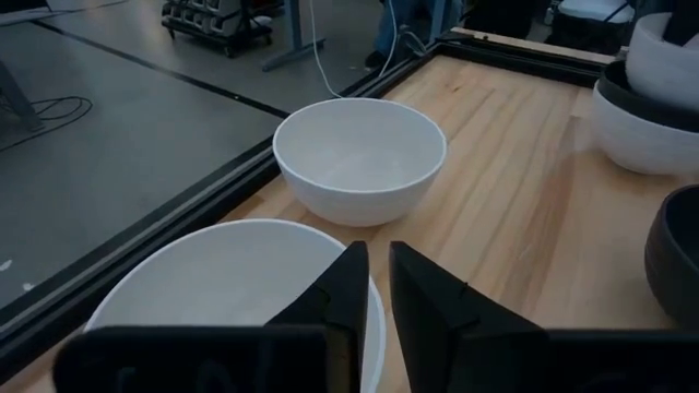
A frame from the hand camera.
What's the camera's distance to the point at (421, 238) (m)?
Roughly 0.328 m from the viewpoint.
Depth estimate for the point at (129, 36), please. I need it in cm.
It's 355.2 cm away.
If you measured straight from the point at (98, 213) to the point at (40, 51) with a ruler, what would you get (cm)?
~261.2 cm
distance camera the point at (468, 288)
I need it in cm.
Approximately 7.4 cm.
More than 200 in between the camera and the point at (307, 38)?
nope
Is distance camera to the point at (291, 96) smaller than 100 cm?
nope
